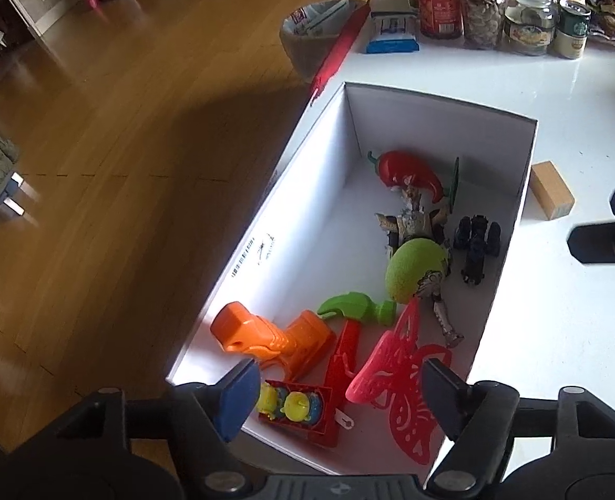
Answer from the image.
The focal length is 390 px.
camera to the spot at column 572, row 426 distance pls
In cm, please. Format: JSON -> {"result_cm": 6.3}
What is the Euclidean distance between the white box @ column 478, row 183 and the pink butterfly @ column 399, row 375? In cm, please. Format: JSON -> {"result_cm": 23.9}
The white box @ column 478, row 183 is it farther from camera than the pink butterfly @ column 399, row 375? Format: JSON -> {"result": true}
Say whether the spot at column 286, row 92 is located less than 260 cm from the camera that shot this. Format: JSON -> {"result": true}
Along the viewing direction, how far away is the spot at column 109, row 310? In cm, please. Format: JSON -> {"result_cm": 86.2}
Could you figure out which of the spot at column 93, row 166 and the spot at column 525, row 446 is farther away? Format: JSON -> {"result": "spot at column 93, row 166"}
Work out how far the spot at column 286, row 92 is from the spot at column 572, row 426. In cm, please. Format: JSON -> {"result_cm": 112.6}
